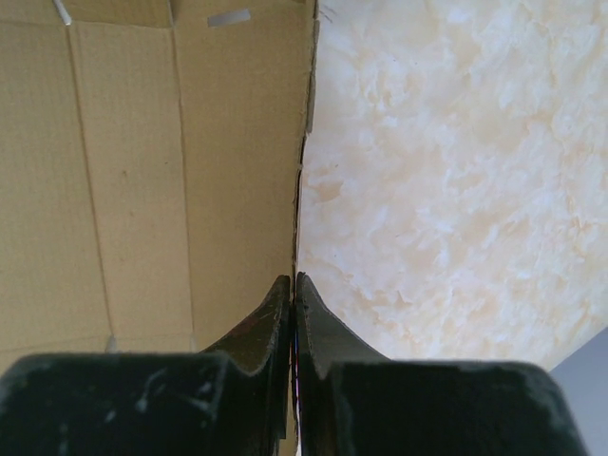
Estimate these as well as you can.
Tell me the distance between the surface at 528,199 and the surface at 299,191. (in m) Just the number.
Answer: 0.241
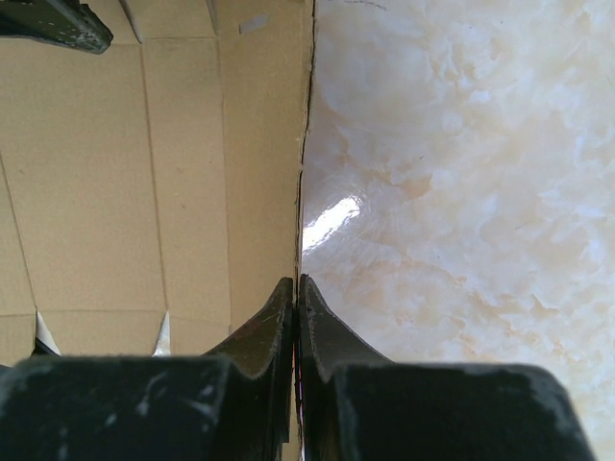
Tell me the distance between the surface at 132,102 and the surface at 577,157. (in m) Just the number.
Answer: 0.282
